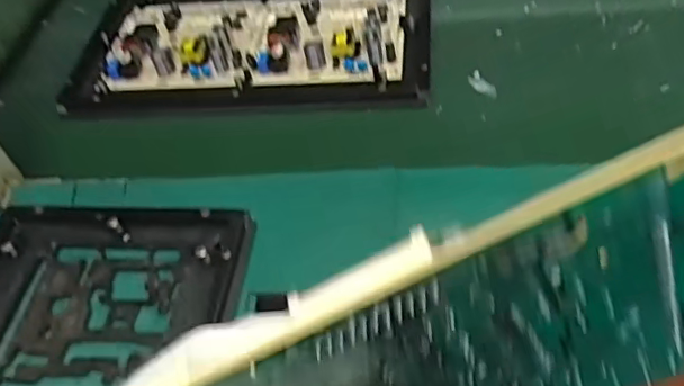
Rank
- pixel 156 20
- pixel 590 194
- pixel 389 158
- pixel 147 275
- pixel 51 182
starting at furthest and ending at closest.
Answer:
pixel 156 20 → pixel 389 158 → pixel 51 182 → pixel 147 275 → pixel 590 194

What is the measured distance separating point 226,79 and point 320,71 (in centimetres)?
8.6

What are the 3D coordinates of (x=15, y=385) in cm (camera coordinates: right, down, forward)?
(-20.5, 12.1, 40.9)

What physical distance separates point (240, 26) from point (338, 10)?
0.315 ft

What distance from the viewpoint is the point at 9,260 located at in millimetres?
454

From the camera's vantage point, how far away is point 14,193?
49.7cm

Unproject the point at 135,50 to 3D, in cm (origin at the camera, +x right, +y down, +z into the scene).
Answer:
(-19.0, -13.2, 59.9)

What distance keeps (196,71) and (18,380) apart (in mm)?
299

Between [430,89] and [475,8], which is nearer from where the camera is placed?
[430,89]

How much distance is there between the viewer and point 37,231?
18.42 inches

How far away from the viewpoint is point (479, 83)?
1.781ft

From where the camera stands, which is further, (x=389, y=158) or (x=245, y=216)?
(x=389, y=158)

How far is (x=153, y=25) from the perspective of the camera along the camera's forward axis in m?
0.63

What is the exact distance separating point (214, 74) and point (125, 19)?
130mm

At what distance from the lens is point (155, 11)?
64.8 cm

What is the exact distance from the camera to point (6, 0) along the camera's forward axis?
0.61 m

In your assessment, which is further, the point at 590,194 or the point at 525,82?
the point at 525,82

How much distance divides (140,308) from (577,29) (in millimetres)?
427

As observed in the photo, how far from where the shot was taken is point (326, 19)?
0.61 metres

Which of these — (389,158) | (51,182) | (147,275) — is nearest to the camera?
(147,275)

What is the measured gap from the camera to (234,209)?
46.1 cm

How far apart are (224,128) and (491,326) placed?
0.45m

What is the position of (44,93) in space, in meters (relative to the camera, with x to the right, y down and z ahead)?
(-0.277, -0.092, 0.608)
